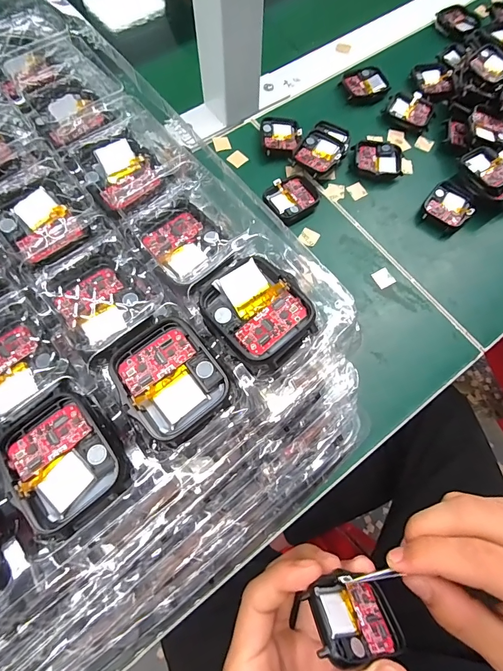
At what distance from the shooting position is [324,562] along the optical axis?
193 mm

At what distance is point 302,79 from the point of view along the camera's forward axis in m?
0.371

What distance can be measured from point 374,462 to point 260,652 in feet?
1.638

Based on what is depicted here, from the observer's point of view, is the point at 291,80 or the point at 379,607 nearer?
the point at 379,607

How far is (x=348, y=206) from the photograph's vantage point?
322 mm

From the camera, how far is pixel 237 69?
30.4 centimetres

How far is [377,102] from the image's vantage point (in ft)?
1.199

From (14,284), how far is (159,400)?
0.297 ft

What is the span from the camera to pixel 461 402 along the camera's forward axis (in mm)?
581

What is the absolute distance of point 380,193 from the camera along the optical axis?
12.99 inches

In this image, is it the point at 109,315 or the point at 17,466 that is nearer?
the point at 17,466

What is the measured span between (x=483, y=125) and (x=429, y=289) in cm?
16.9

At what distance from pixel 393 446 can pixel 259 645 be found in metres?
0.487

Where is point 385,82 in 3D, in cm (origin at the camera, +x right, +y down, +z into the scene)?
(13.5, -25.5, 36.0)

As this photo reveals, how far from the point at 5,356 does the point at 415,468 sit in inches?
22.48

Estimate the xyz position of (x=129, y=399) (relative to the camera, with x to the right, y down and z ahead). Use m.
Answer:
(-0.048, 0.025, 0.139)

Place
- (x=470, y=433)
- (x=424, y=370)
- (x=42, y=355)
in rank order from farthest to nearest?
1. (x=470, y=433)
2. (x=424, y=370)
3. (x=42, y=355)

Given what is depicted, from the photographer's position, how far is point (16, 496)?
0.425 ft

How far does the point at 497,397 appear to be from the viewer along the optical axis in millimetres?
1025

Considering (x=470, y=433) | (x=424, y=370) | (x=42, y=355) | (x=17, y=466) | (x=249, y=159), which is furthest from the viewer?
(x=470, y=433)

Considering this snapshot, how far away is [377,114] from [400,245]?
153 mm

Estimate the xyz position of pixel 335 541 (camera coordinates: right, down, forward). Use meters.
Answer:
(0.151, 0.369, 0.639)

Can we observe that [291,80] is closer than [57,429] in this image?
No
